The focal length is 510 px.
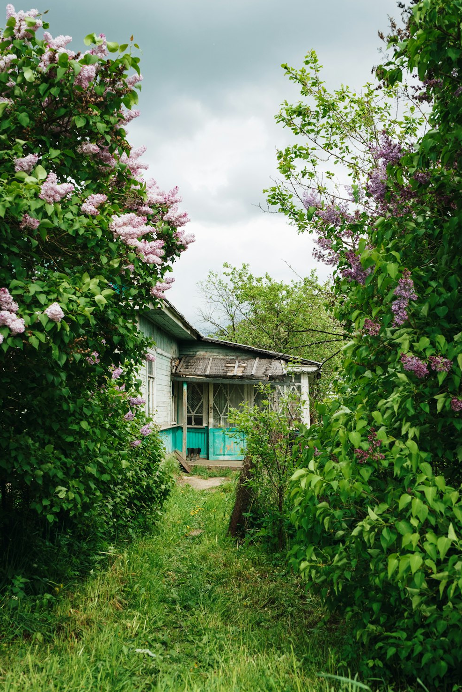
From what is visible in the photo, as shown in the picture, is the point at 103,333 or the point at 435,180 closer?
the point at 435,180

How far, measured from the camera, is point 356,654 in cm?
321

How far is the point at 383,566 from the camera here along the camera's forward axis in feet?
8.72

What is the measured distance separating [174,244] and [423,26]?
8.26ft

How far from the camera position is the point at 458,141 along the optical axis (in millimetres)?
2635

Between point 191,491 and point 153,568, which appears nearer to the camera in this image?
point 153,568

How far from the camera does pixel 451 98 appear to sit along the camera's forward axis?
275 centimetres

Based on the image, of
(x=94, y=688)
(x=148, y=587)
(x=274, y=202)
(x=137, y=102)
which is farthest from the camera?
(x=274, y=202)

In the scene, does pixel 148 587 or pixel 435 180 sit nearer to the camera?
pixel 435 180

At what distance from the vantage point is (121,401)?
15.4ft

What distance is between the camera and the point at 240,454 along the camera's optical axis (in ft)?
20.4

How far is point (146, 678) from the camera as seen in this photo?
10.4 ft

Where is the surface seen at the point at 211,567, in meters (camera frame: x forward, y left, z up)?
(5.29, 0.21, -2.32)

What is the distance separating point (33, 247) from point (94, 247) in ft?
1.55

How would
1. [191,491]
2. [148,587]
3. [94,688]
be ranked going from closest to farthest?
[94,688], [148,587], [191,491]

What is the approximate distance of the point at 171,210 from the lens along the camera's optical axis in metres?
4.35

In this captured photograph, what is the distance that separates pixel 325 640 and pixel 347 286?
2568mm

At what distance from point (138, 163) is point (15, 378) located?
6.32 ft

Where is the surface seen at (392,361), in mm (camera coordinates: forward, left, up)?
(2791, -889, -87)

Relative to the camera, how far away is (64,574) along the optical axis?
4339 mm

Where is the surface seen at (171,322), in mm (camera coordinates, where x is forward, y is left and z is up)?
(12398, 1458, 580)

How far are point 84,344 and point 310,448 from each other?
1.77m

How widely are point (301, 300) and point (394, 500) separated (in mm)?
21014
